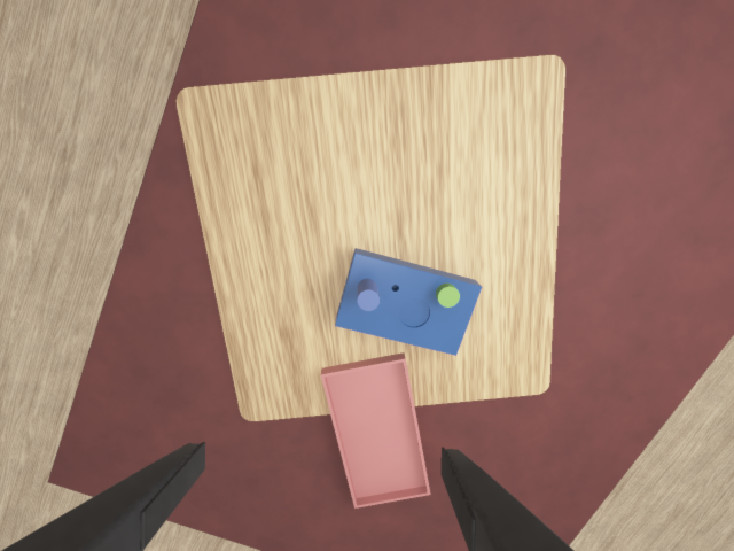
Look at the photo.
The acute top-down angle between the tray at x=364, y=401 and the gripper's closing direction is 77 deg.
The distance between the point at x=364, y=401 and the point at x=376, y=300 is 6.7 inches.
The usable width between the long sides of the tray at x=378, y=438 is 3.8 inches.
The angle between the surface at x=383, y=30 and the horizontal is 0 deg.
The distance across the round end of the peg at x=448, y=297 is 0.9 inches.
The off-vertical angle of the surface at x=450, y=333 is 90 deg.
